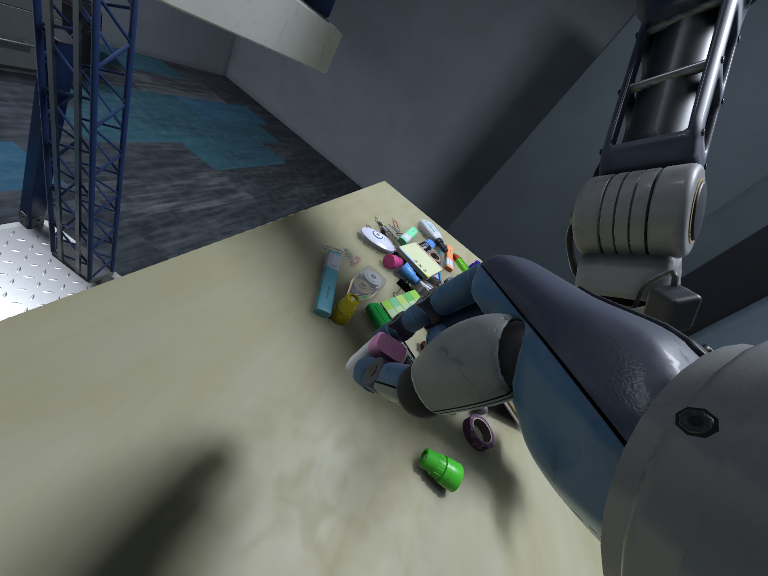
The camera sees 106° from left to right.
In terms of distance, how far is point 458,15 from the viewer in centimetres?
211.7

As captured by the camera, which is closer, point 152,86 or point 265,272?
point 265,272

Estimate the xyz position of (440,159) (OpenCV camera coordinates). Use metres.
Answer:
(0.504, -1.145, 2.564)

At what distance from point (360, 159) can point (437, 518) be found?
292.5 cm

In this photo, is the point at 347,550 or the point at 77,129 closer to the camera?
the point at 347,550

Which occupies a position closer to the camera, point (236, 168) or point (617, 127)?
point (617, 127)

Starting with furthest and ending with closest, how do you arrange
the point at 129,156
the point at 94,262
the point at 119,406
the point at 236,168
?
the point at 236,168 → the point at 129,156 → the point at 94,262 → the point at 119,406

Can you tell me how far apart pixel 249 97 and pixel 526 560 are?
3601mm

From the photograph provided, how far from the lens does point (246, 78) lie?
2776 mm

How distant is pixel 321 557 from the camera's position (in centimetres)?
18.1

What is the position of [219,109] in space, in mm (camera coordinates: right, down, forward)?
(-1290, -1400, 2256)

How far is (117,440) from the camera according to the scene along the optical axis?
0.165m

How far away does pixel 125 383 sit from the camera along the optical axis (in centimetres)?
18.4

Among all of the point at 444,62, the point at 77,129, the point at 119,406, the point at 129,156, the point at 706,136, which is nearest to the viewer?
the point at 119,406

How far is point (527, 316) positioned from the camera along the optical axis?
0.076 meters

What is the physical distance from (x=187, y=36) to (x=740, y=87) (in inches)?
136.88

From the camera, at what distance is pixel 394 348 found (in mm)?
143

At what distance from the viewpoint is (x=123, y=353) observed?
194mm

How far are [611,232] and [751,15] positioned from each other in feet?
6.153

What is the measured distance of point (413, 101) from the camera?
2.436 meters

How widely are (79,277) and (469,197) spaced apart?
2.577m

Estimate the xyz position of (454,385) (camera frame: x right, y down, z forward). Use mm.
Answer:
(20, 28, 82)

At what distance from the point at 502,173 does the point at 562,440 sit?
1.879m
